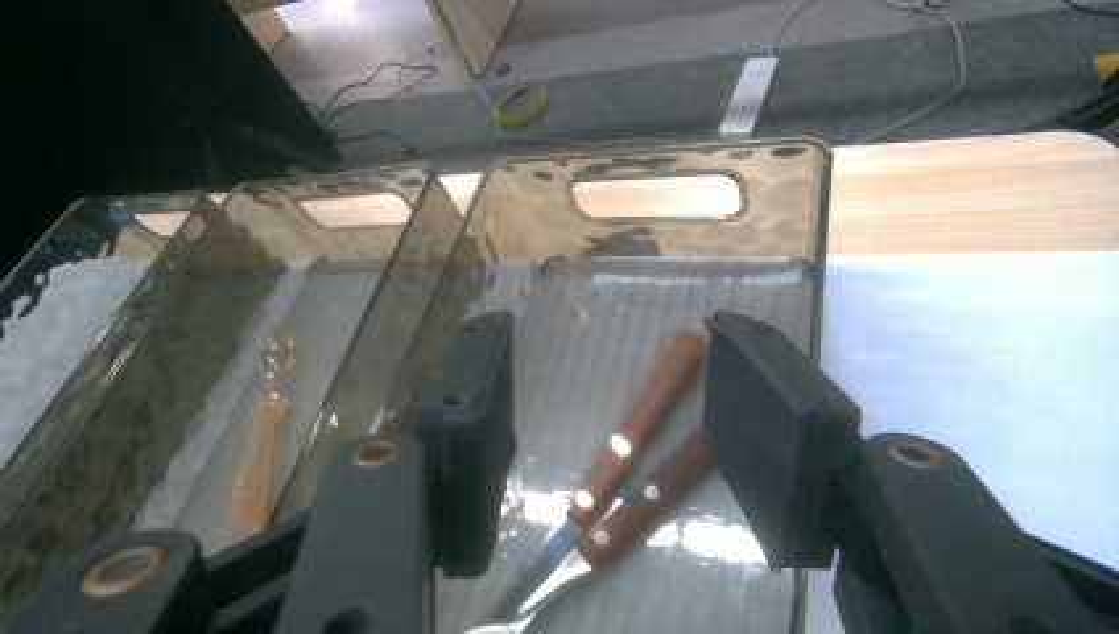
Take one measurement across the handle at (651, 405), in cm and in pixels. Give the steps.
Real size ≈ 10.2 cm
Edges: (576, 521), (697, 335)
Size in the image = √((697 − 576)² + (521 − 335)²) = 222 px
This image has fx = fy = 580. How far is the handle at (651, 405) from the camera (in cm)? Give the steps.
Depth = focal length × real size / size in the image = 580 × 10.2 / 222 = 26.6 cm
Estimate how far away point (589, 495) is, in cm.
25.0
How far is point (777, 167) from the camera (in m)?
0.240
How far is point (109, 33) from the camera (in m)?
1.212
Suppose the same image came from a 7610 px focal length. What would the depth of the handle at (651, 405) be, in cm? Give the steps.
Depth = focal length × real size / size in the image = 7610 × 10.2 / 222 = 349.6 cm
